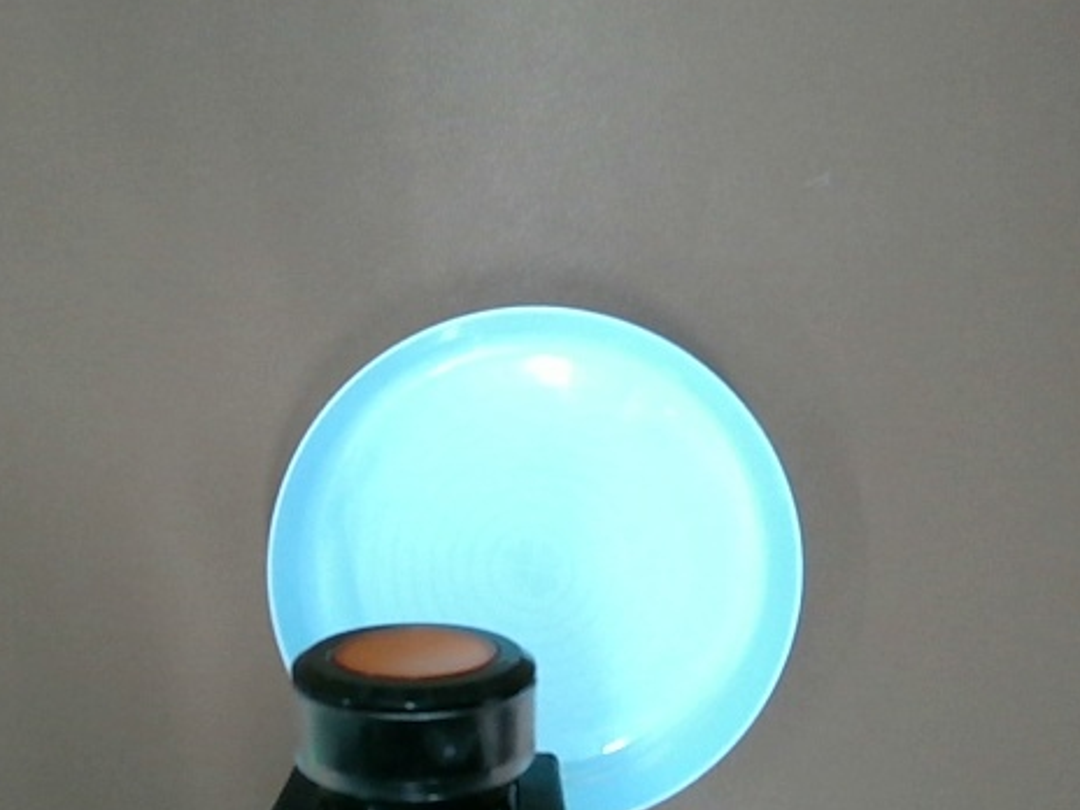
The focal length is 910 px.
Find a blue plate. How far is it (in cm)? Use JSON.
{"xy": [662, 531], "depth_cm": 32.5}
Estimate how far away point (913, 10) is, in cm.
30.9
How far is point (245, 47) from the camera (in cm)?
31.3
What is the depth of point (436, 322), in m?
0.323
